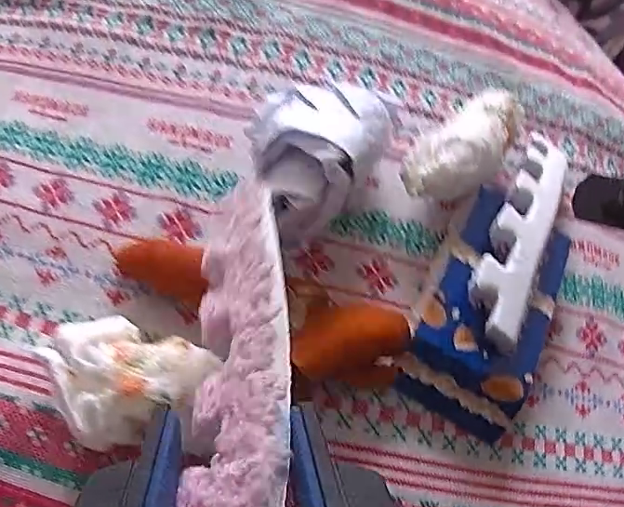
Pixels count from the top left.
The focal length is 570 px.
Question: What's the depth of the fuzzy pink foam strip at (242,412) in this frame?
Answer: 11.4 centimetres.

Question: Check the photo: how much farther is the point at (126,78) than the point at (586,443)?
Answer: 3.9 centimetres.

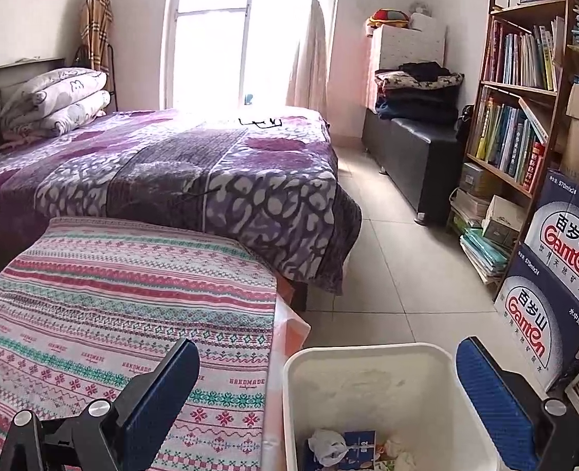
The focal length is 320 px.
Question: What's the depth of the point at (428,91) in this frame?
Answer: 163.3 centimetres.

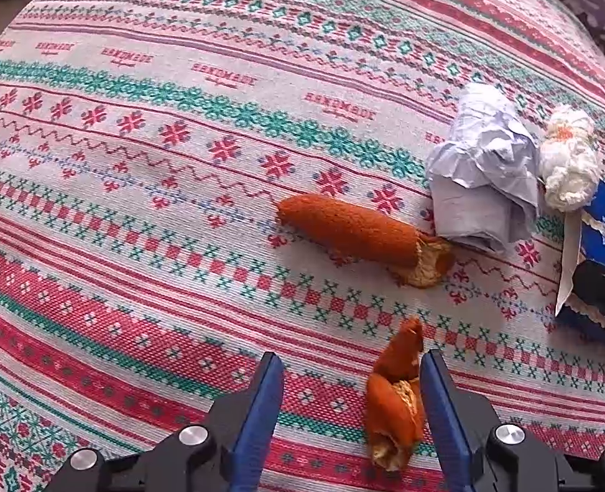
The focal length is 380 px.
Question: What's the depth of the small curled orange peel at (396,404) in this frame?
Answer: 13.3 centimetres.

